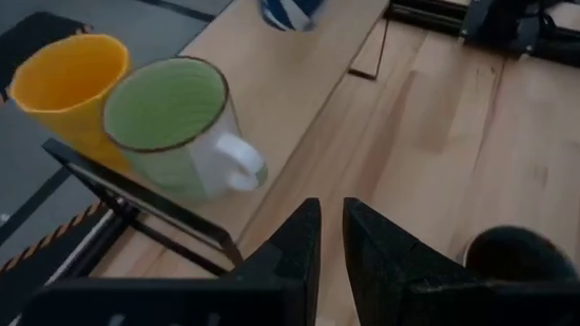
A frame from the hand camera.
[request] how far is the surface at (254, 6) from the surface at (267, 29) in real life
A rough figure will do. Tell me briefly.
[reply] Looks like 5 centimeters.
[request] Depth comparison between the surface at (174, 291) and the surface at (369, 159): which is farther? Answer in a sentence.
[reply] The surface at (369, 159), it's more distant.
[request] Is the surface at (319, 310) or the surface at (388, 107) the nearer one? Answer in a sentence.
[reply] That's the surface at (319, 310).
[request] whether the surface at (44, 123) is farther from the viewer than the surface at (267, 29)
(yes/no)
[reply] No.
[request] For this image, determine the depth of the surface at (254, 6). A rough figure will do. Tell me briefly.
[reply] Depth: 46 centimeters.
